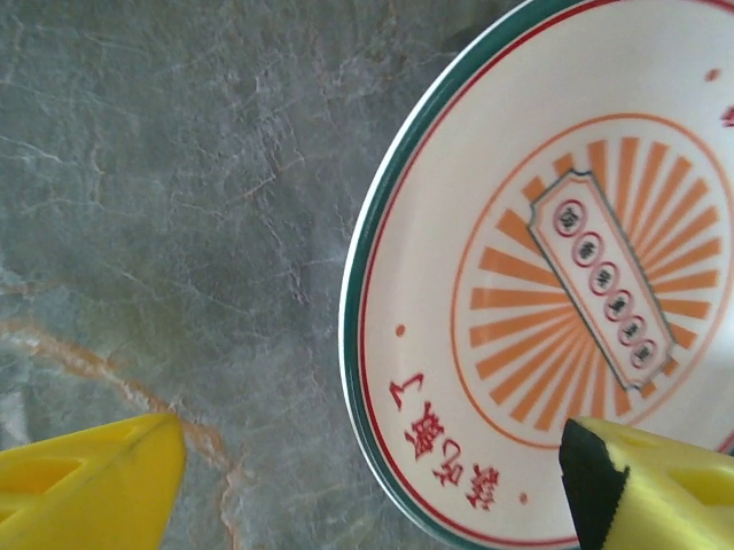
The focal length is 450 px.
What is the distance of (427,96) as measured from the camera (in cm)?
10.1

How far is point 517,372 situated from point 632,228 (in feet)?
0.192

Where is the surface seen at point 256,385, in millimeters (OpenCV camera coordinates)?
(-29, 30, 124)

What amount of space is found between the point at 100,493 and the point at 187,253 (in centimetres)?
5.7

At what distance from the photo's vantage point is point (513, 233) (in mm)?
129

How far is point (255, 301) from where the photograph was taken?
0.118 metres

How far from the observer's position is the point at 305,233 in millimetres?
117

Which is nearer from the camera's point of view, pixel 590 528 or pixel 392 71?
pixel 590 528

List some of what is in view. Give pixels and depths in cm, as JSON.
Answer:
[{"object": "sunburst plate", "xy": [539, 288], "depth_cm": 13.8}]

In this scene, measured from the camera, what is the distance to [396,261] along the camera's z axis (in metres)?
0.112

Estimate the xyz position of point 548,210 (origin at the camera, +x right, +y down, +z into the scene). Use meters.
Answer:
(0.055, -0.019, 0.131)

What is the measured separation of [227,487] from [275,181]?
8.8 centimetres

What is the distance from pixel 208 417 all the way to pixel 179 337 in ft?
0.081

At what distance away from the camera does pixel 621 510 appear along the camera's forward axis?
0.236 ft

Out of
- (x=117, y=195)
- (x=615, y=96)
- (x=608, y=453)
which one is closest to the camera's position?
(x=608, y=453)

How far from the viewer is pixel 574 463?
8.8cm

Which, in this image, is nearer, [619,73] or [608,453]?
[608,453]

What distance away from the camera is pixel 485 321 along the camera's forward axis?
0.442 feet
